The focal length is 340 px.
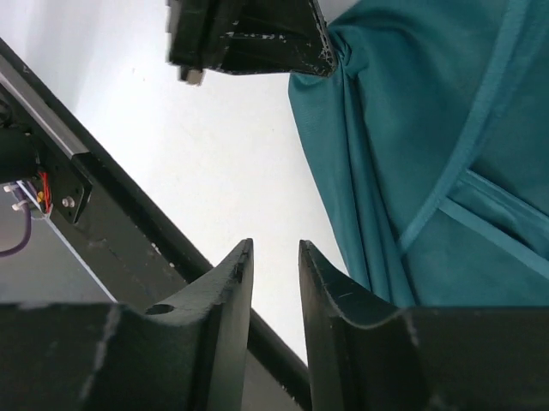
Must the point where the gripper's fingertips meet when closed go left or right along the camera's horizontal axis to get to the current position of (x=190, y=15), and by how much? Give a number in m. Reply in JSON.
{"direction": "left", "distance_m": 0.033}

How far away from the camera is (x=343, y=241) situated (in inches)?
9.39

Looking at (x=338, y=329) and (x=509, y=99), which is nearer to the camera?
(x=338, y=329)

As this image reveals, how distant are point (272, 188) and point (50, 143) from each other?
0.954 ft

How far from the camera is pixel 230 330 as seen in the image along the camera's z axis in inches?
3.24

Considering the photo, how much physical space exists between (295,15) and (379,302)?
0.16 metres

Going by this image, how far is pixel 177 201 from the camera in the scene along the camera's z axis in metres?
0.33

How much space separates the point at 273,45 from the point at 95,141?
26.8 cm

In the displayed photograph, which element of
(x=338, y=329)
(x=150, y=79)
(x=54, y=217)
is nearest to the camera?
(x=338, y=329)

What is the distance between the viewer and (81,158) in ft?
1.26

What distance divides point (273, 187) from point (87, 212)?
25.5cm

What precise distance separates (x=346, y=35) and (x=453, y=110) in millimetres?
79

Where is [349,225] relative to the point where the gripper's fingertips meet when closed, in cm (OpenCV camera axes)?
(5.3, -0.2, 8.1)

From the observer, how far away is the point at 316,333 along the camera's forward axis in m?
0.08

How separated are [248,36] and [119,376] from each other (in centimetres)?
18.1

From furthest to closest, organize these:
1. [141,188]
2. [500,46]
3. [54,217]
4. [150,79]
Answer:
[54,217] > [141,188] > [150,79] > [500,46]

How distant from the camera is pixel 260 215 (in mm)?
288

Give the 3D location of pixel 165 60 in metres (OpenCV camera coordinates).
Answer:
(-0.094, -0.126, 0.296)

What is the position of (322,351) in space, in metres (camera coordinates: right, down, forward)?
(0.011, 0.031, 0.071)

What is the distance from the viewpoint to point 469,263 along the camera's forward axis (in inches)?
8.42

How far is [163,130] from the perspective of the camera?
0.32 metres

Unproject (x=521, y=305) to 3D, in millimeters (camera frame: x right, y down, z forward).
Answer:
(155, 64, 206)

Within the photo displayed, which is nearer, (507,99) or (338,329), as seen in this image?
(338,329)

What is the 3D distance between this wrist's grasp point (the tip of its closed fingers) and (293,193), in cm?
12.3

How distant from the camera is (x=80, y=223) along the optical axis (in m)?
0.41

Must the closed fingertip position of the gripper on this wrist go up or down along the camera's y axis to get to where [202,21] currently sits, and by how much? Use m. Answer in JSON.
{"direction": "up", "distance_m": 0.096}

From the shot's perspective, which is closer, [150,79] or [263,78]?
[263,78]
